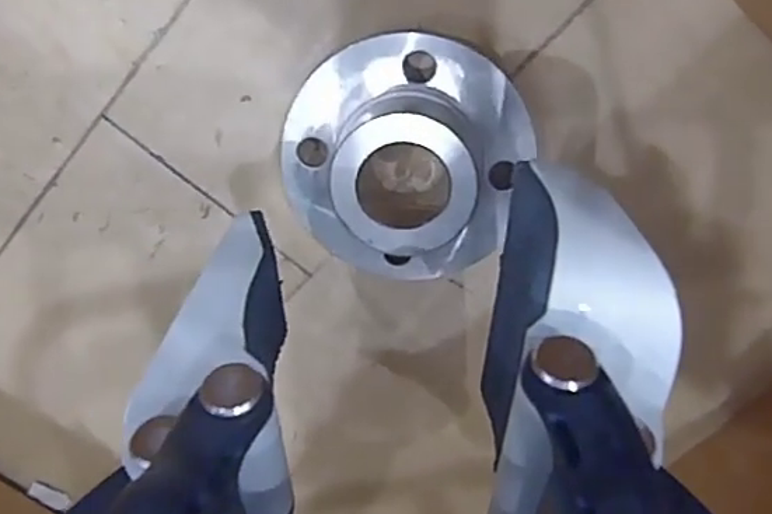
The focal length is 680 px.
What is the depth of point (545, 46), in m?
0.148
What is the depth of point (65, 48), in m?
0.147
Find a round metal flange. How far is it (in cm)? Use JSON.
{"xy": [401, 140], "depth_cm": 14.2}
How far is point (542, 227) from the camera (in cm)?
10.7
